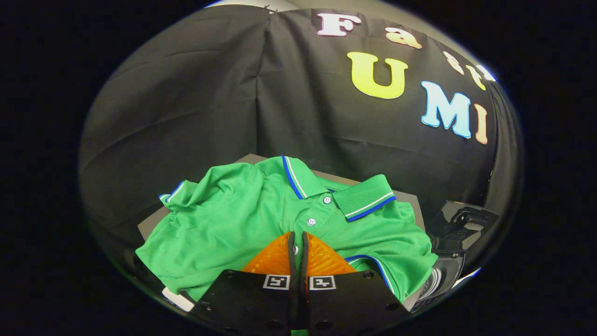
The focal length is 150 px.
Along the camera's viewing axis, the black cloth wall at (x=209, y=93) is 47 centimeters out.
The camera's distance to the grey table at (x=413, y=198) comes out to 25 centimeters.
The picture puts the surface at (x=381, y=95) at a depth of 57 centimeters.
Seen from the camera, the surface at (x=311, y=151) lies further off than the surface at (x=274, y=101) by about 14 centimeters.
